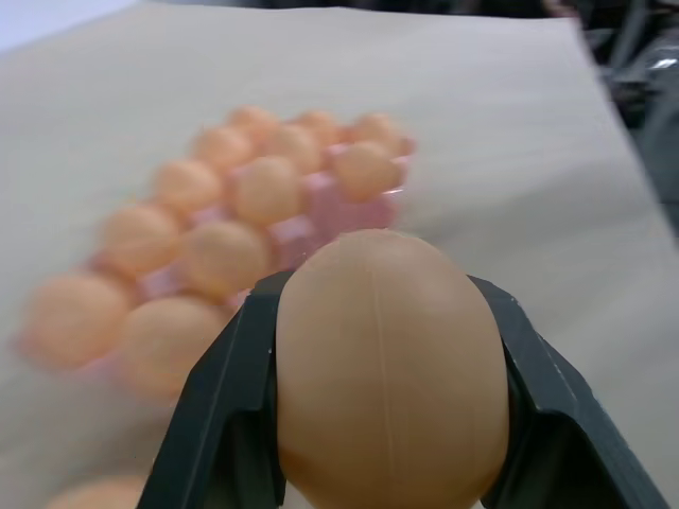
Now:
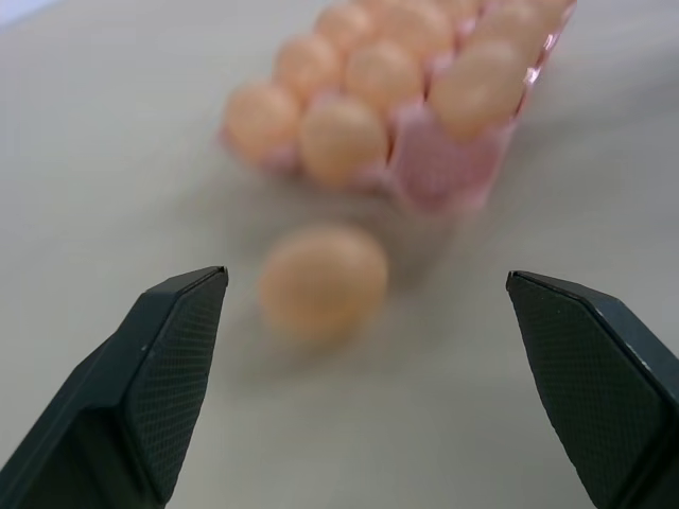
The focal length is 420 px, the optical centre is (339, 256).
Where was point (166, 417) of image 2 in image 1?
on the gripper
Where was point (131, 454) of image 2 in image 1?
on the gripper
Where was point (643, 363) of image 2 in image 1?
on the gripper
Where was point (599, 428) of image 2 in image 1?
on the gripper
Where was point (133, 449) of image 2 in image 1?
on the gripper
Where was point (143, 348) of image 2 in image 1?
on the gripper
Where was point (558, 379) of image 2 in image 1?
on the gripper
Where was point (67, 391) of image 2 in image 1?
on the gripper
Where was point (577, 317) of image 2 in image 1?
on the gripper
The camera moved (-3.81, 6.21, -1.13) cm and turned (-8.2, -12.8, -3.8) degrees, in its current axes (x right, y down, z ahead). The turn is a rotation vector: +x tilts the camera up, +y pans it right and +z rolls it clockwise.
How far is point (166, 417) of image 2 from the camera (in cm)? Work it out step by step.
Same point in image 1: it moves with the camera, so can't triangulate
Depth by eye ≈ 6.7 cm
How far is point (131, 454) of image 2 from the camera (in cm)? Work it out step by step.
Same point in image 1: it moves with the camera, so can't triangulate
Depth by eye ≈ 5.9 cm
